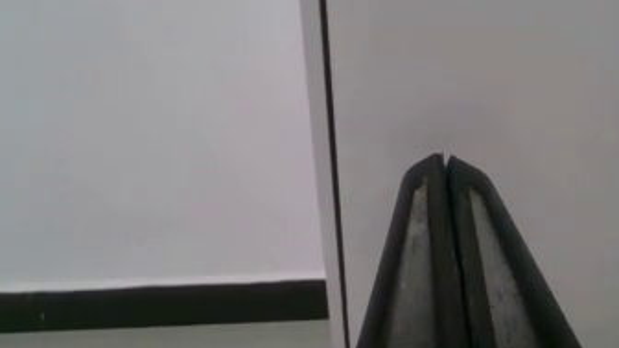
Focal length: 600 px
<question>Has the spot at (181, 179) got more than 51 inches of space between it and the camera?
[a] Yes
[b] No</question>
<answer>[b]</answer>
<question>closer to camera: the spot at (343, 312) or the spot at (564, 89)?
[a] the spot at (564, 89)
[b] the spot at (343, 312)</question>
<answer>[a]</answer>
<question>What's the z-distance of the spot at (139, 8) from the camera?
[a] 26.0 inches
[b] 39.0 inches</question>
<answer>[a]</answer>
